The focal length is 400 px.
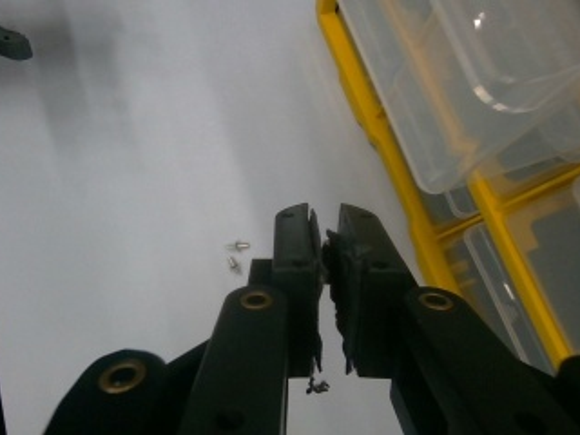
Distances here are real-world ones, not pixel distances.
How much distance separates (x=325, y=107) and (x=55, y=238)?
277 millimetres

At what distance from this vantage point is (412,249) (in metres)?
0.36

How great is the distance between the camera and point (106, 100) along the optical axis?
0.38m

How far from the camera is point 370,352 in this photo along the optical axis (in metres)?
0.08

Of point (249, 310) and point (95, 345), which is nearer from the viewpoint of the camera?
point (249, 310)

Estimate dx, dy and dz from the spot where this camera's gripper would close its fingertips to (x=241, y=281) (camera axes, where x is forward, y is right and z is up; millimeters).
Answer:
(229, -49, -49)

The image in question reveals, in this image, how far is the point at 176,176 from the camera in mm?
363

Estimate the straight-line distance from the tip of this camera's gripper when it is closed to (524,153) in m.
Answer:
0.15

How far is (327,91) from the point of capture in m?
0.39

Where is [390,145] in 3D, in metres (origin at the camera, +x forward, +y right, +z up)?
(0.354, 0.090, 0.064)

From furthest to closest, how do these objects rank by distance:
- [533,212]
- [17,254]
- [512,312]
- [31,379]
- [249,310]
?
[17,254]
[31,379]
[512,312]
[533,212]
[249,310]

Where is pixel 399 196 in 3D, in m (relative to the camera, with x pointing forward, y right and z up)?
(0.358, 0.099, 0.019)

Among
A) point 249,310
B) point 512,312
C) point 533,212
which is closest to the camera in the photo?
point 249,310

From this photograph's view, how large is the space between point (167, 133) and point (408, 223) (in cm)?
23.9

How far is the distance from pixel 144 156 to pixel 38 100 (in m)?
0.12

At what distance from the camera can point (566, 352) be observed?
223mm

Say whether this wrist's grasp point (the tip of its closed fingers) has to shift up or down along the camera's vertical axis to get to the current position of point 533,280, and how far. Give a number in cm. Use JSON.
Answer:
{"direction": "down", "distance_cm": 3.0}

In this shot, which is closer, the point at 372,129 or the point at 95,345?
the point at 95,345

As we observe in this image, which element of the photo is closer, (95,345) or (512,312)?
(512,312)

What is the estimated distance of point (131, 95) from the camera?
38.2 cm

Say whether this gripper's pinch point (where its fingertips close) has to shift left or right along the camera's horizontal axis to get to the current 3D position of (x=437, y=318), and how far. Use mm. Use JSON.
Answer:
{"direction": "right", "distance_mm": 18}

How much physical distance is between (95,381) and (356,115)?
36.2 cm

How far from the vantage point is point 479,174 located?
0.813 ft

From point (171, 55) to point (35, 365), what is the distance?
0.31 meters

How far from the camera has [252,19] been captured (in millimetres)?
411

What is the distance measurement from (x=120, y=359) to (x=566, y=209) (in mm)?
214

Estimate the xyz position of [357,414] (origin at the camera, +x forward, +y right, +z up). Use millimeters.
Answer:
(320, 55, -160)
